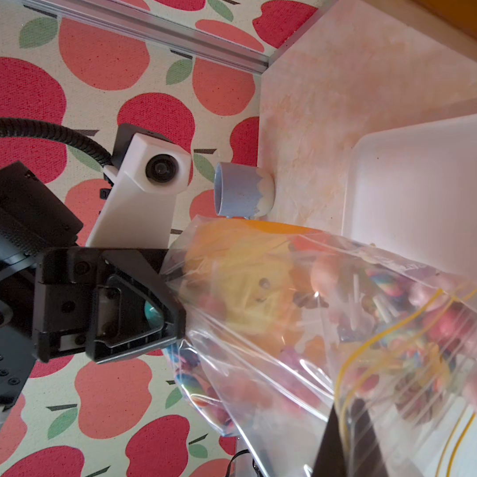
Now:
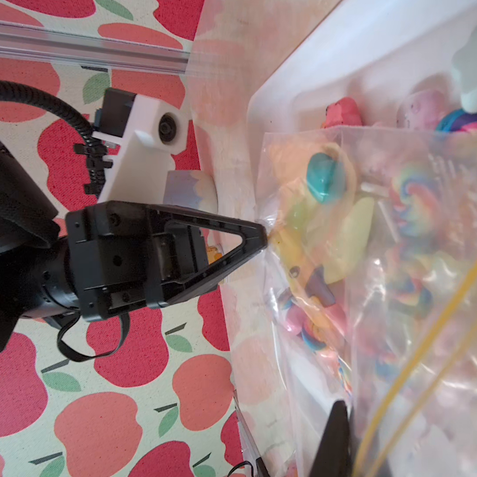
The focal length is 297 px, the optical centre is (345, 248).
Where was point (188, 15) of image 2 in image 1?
[282, 28]
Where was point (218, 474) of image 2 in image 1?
[209, 455]
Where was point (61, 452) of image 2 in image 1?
[76, 404]
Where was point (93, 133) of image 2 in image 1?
moved
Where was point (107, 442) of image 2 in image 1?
[117, 403]
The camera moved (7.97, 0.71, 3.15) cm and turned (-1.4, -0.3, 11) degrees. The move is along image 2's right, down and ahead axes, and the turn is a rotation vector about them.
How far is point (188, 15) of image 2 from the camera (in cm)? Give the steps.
Match in image 1: (282, 28)
Lens distortion: small, but non-square pixels can throw off triangulation
Depth ≈ 47.4 cm
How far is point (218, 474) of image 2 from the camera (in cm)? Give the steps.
Match in image 1: (209, 455)
Lens distortion: small, but non-square pixels can throw off triangulation
Depth ≈ 78.0 cm
